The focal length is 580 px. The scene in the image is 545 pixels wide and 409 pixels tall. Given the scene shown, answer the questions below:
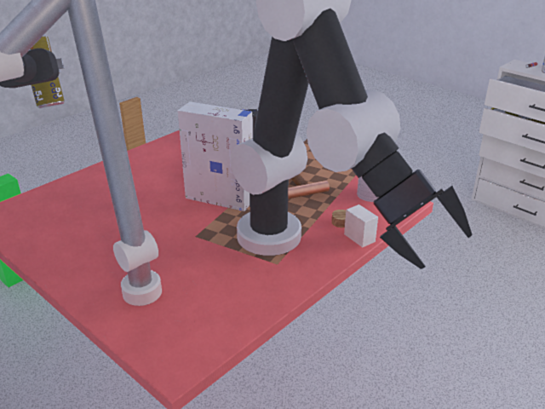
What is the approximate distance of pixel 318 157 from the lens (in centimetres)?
97.8

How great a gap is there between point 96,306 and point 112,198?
231 mm

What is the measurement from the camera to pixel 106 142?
955 millimetres

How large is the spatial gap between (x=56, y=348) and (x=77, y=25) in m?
1.719

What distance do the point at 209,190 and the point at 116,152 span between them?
441 mm

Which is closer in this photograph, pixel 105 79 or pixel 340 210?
pixel 105 79

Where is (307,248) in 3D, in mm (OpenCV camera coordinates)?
(77, 95, 1257)

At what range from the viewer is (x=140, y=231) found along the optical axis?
1.042m

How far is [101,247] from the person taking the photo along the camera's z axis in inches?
49.53

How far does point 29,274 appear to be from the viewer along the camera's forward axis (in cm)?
117.7

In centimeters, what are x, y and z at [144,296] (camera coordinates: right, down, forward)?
(-24.1, 17.2, 108.4)

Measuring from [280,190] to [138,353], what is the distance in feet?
1.390

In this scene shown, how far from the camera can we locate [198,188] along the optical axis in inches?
55.11

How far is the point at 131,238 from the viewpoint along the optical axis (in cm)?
103.6

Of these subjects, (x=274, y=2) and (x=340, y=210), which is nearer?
(x=274, y=2)

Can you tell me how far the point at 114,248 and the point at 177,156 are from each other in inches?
23.70

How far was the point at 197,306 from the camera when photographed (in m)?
1.099

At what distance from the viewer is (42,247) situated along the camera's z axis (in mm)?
1257

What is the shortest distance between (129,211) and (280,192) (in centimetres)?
32.4

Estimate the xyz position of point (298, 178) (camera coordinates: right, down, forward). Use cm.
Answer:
(6.6, -6.6, 146.8)
